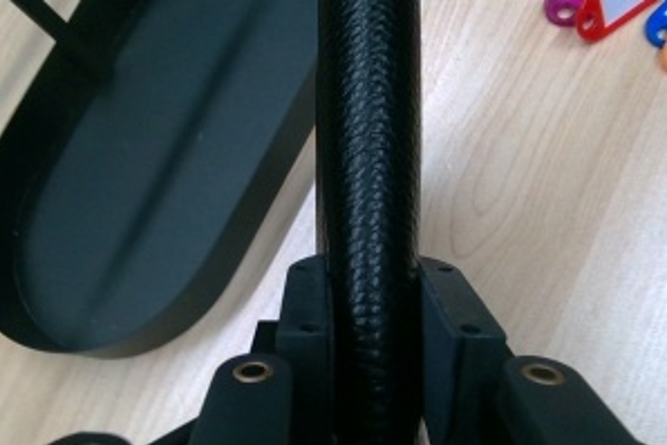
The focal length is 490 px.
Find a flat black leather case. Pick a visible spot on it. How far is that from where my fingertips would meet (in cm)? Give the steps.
Where the fingertips would meet: at (364, 301), depth ~ 11.4 cm
Flat black leather case: at (370, 168), depth ~ 9.3 cm
Forward = object depth - fingertip depth = 9.3 - 11.4 = -2.1 cm
Right of the fingertips ~ 0.0 cm
Down from the fingertips ~ -2.7 cm
Distance = sqrt(forward**2 + right**2 + down**2) = sqrt((-2.1)**2 + 0.0**2 + (-2.7)**2) = 3.4 cm
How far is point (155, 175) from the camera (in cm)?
26.7
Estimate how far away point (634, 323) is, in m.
0.186
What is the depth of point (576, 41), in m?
0.220
